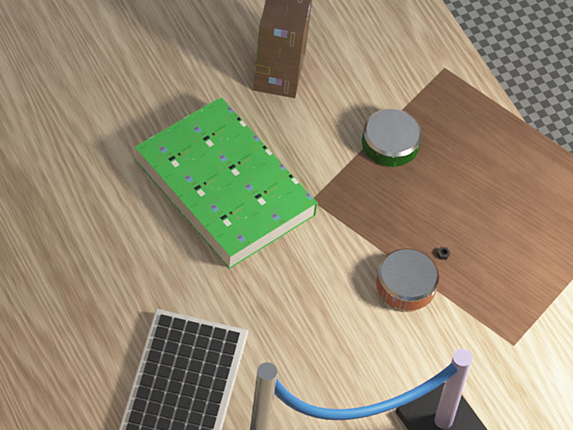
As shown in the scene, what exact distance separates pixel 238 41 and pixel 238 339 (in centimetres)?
52.3

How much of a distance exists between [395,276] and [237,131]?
0.32m

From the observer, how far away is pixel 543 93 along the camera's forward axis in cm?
415.2

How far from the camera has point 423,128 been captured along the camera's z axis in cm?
296.0

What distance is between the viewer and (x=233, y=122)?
2.90m

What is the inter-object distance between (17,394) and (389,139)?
655mm

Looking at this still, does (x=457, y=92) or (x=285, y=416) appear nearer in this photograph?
(x=285, y=416)

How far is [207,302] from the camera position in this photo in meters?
2.77

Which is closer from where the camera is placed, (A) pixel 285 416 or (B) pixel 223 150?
(A) pixel 285 416

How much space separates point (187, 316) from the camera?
2.74 metres

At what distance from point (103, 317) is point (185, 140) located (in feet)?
0.98

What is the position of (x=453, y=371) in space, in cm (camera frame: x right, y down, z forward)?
(21.1, 19.8, 254.3)

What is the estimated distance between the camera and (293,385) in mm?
2713

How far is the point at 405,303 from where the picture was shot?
2.77 meters

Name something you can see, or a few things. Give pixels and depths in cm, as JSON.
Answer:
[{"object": "can", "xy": [407, 279], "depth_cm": 277.5}, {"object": "box", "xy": [281, 46], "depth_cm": 287.6}]

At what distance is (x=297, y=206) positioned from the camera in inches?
111.40

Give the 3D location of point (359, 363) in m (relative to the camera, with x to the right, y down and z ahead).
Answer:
(0.100, 0.202, 2.738)
